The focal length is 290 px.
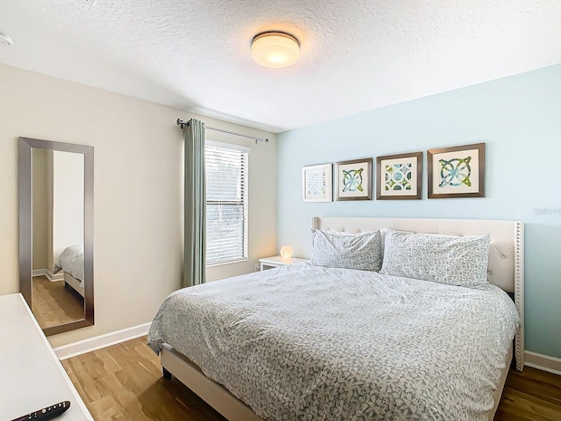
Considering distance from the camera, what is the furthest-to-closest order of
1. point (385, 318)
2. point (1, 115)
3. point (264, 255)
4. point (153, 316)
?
point (264, 255) → point (153, 316) → point (1, 115) → point (385, 318)

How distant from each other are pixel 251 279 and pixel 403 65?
7.11 feet

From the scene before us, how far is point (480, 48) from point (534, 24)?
1.00ft

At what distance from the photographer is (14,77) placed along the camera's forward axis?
2.35 m

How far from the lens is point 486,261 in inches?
90.7

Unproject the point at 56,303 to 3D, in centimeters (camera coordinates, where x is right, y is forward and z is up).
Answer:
(-200, 258, -83)

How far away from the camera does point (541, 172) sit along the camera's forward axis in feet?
7.98

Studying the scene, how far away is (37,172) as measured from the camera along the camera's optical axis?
2450 millimetres

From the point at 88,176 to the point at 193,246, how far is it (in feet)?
4.09

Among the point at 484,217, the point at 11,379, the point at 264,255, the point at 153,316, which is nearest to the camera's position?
the point at 11,379

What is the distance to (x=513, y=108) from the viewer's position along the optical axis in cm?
255

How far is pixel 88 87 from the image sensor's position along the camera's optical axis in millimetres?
2717

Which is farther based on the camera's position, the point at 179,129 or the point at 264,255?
the point at 264,255

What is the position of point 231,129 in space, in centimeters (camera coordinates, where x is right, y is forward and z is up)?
(-67, 395, 109)

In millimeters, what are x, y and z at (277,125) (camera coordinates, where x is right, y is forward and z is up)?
(-45, 4119, 1204)

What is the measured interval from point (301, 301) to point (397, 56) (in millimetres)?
1941

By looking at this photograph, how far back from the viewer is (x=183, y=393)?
208 cm

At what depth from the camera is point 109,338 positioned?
9.33ft

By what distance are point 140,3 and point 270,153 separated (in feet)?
9.59

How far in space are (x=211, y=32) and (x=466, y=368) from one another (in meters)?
2.31

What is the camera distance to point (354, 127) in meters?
3.65

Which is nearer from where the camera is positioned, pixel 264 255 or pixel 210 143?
pixel 210 143

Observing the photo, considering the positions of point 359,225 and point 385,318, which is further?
point 359,225
